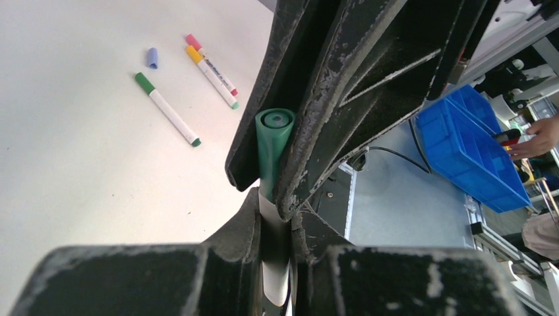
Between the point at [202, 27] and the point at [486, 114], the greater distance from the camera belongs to the point at [486, 114].
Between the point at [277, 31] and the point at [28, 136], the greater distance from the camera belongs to the point at [28, 136].
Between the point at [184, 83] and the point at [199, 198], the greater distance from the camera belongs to the point at [184, 83].
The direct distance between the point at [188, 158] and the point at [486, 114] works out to 1077 mm.
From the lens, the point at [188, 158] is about 364 mm away.
